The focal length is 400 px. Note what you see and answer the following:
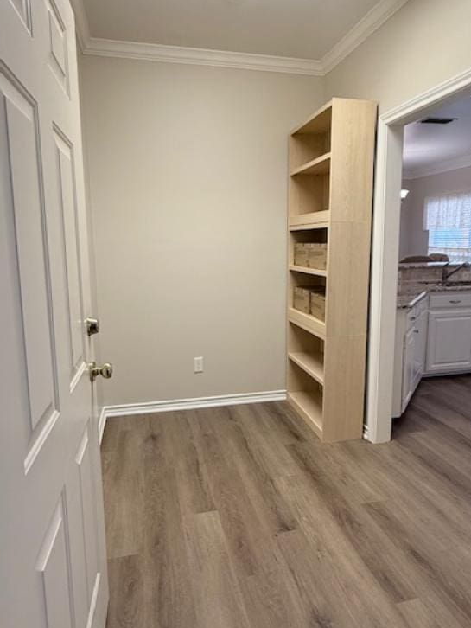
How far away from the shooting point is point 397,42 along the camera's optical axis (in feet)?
7.14

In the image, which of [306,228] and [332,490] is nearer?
[332,490]

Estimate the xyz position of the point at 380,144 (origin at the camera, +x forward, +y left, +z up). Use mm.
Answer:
(2393, -893, 1041)

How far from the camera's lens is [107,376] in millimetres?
1308

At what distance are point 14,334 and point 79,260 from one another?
61 cm

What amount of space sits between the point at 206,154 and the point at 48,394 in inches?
98.6

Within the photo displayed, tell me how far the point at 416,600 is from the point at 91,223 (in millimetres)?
2685

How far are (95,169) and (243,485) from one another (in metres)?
2.29

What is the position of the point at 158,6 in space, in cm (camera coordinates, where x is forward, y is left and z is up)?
(219, 44, 176)

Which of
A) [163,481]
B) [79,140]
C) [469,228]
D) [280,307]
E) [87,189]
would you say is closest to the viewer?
[79,140]

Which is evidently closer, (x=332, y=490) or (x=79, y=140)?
(x=79, y=140)

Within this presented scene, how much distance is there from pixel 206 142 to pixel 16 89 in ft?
7.88

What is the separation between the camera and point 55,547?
0.86 metres

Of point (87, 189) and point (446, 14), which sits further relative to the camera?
point (87, 189)

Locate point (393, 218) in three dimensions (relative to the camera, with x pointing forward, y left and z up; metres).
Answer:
(2.45, -0.99, 0.60)

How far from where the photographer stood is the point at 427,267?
4.30 m

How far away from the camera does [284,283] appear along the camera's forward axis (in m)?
3.25

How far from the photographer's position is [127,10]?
7.33 feet

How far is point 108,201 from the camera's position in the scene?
283 cm

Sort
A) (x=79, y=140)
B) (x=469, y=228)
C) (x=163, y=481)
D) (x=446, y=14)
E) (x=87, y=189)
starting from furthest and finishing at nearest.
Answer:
(x=469, y=228), (x=87, y=189), (x=163, y=481), (x=446, y=14), (x=79, y=140)

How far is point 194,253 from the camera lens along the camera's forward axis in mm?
3030

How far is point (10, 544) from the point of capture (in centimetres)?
61

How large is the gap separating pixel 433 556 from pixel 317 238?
2283mm
